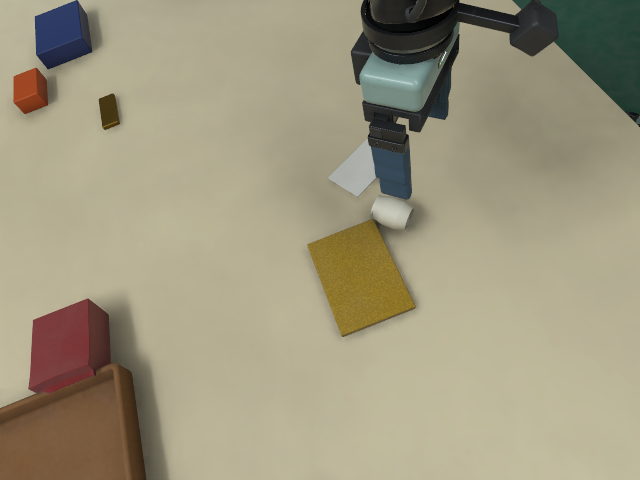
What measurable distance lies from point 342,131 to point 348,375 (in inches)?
13.88

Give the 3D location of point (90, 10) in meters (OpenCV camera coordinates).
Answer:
(-0.464, -0.464, 1.026)

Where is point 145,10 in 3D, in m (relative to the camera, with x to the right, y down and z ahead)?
(-0.340, -0.447, 0.987)

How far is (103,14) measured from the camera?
100.9 centimetres

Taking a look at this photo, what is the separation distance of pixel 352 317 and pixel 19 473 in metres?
0.402

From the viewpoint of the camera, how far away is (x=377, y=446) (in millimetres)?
507

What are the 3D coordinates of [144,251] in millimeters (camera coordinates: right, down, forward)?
(-238, 16, 688)

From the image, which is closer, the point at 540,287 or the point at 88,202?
the point at 540,287

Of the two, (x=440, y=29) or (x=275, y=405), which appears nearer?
(x=440, y=29)

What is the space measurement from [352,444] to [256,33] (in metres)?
0.692

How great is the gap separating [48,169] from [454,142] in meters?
0.627

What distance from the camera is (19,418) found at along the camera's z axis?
1.923ft

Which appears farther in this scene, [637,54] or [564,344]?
[637,54]

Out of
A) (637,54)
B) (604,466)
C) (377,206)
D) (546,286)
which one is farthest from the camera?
(637,54)

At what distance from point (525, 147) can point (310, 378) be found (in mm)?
399

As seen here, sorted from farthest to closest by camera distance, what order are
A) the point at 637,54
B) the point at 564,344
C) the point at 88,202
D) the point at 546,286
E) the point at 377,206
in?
the point at 637,54 → the point at 88,202 → the point at 377,206 → the point at 546,286 → the point at 564,344

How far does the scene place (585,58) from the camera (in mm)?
1736

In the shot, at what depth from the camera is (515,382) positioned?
1.681 feet

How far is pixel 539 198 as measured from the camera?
0.613 meters

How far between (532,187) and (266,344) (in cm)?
37.4

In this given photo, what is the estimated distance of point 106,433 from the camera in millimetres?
559

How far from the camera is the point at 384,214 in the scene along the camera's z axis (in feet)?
1.975

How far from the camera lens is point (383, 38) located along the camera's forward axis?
13.93 inches
